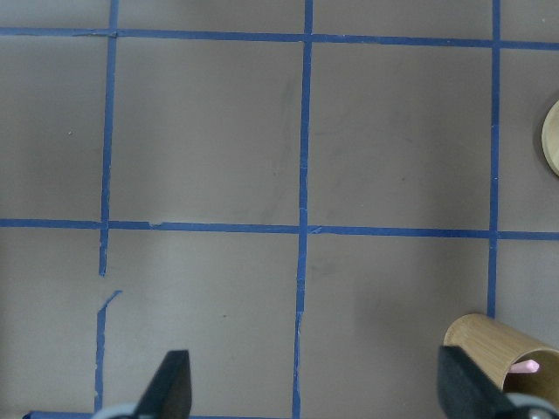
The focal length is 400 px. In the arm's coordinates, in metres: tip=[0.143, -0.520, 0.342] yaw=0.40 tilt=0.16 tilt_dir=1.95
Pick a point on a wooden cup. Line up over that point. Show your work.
Wooden cup: pixel (495, 346)
Where the gripper would land: (291, 274)
Error right in the picture ~ 0.204 m
Error up in the picture ~ -0.068 m
Picture right, in the arm's axes = (cos(yaw), sin(yaw)) = (cos(0.40), sin(0.40)) = (0.921, 0.389)
Picture up, in the arm's axes = (-sin(yaw), cos(yaw)) = (-0.389, 0.921)
Move = error right * picture right + error up * picture up = 0.204 * (0.921, 0.389) + (-0.068) * (-0.389, 0.921) = (0.214, 0.017) m
New position = tip + move = (0.143, -0.520) + (0.214, 0.017) = (0.357, -0.503) m
Distance to move = sqrt(0.214**2 + 0.017**2) = 0.215 m
Already lined up (within 0.02 m)? 0.215 >= 0.02, so no
